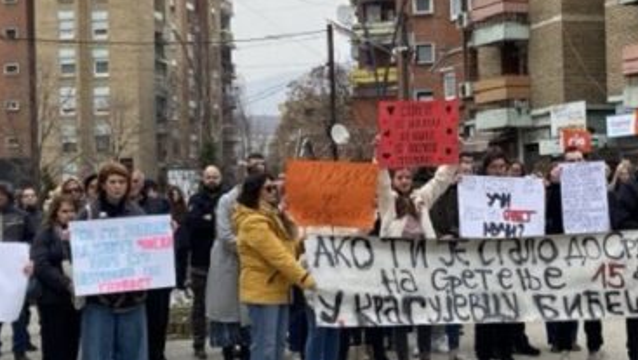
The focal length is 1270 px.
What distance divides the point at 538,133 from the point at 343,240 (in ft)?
130

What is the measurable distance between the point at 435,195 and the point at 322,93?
67.3m

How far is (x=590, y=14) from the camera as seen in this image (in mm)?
46880

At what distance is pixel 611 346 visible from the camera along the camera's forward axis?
1294 cm

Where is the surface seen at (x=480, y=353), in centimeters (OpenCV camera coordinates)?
(141, 152, 1105)

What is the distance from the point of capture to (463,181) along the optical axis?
37.4 ft

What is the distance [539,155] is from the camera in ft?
161

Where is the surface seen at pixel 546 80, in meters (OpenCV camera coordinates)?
(8.79, -3.82, 48.32)

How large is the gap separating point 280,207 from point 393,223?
1.06 meters

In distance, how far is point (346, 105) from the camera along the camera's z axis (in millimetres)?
73900

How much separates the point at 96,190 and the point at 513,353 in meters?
4.45

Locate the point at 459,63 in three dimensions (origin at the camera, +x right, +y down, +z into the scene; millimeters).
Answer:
(7437, -6151, 66415)

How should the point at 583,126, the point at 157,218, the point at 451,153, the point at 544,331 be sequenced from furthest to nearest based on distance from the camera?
the point at 583,126, the point at 544,331, the point at 451,153, the point at 157,218

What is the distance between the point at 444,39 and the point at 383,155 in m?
64.8

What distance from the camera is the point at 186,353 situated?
14269 mm

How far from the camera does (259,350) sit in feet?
32.8

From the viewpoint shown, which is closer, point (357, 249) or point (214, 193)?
point (357, 249)

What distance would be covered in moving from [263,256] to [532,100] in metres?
40.7

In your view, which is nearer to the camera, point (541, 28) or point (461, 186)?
point (461, 186)

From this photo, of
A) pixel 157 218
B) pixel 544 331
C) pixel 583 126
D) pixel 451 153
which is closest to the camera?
pixel 157 218

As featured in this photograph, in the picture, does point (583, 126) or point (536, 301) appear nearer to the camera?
point (536, 301)

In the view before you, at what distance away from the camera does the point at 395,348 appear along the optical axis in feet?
38.7

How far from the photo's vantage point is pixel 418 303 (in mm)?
10864
